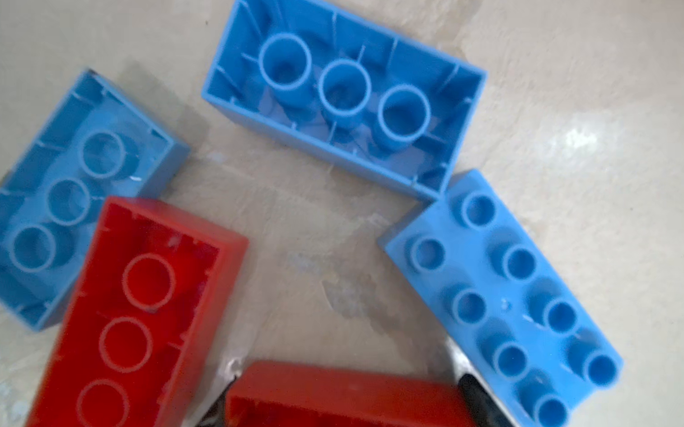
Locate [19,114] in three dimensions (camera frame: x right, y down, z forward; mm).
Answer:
(-104, -30, 99)

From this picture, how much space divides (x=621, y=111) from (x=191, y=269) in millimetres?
141

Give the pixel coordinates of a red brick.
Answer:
(136, 330)

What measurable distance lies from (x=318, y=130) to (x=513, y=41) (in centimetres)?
6.9

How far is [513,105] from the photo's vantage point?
0.321ft

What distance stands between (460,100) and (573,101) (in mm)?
44

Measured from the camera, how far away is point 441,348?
0.098 meters

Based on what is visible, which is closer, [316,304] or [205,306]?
[205,306]

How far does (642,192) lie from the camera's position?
9.8 cm

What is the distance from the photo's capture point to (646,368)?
98 millimetres

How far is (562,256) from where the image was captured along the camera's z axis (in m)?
0.098

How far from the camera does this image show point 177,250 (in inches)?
3.31

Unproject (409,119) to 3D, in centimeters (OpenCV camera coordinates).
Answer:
(1.9, -2.5, 8.6)

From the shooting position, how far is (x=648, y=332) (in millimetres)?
98

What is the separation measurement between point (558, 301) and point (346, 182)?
0.215ft

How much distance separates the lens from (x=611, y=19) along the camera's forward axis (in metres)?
0.098
